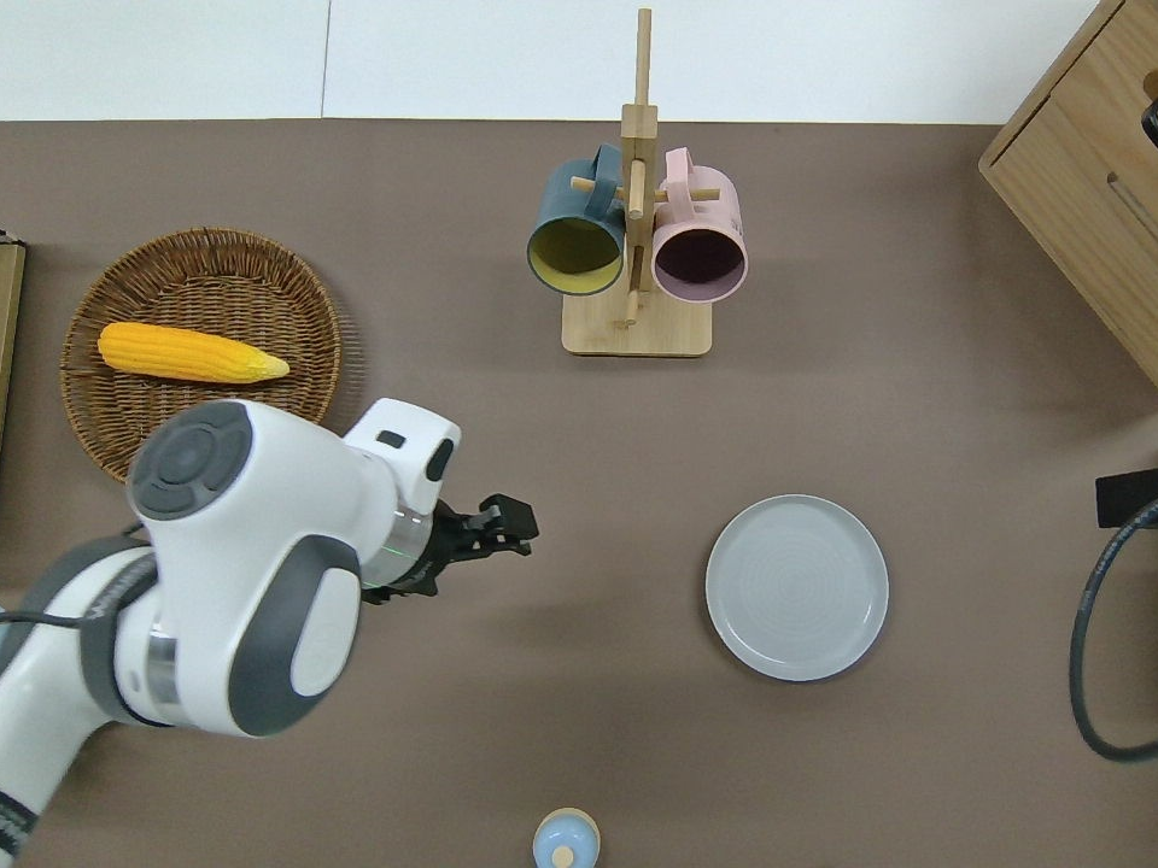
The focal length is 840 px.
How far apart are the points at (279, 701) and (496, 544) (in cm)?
25.6
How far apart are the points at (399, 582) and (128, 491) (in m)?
0.212
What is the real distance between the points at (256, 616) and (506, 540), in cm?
27.0
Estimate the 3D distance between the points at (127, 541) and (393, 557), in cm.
14.9
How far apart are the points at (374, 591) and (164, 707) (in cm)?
24.4
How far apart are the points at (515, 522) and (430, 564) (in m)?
0.079
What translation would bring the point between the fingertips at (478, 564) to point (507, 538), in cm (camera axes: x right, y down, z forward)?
3.5, -3.0, -5.1
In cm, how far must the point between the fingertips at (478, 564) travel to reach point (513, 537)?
7.3
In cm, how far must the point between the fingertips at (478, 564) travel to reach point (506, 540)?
7.4
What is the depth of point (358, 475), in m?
0.500
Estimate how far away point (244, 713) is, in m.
0.422
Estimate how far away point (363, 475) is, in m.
0.509
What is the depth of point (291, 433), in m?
0.448
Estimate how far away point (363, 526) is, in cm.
50.8
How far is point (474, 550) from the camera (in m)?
0.661
